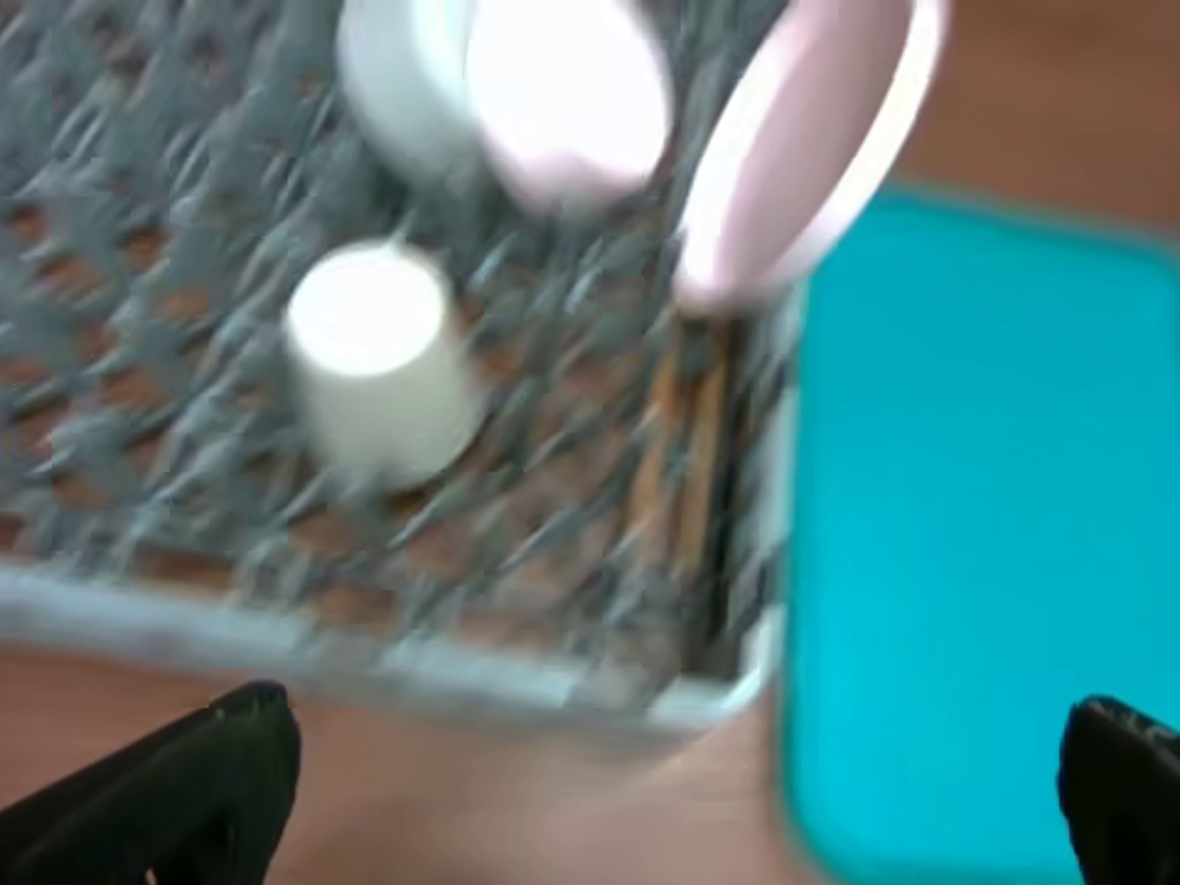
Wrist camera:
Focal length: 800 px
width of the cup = 67mm
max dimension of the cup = 109mm
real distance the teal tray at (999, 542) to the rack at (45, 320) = 508mm
